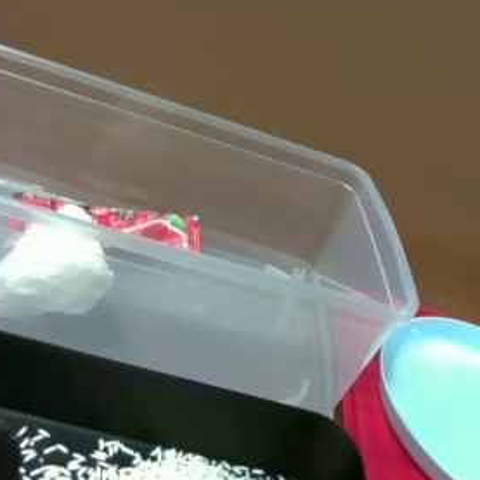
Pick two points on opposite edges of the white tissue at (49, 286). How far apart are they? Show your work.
Real size ≈ 4.3 cm
Opposite edges: (6, 257), (86, 311)
Size in pixels = √((86 - 6)² + (311 - 257)²) = 97 px
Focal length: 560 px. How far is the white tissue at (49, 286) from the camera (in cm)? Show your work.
Distance = focal length × real size / size in pixels = 560 × 4.3 / 97 = 24.8 cm
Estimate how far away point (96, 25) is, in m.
0.540
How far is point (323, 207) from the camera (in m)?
0.433
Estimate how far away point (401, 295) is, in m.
0.291
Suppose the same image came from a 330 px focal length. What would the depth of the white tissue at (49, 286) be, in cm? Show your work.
Distance = focal length × real size / size in pixels = 330 × 4.3 / 97 = 14.6 cm
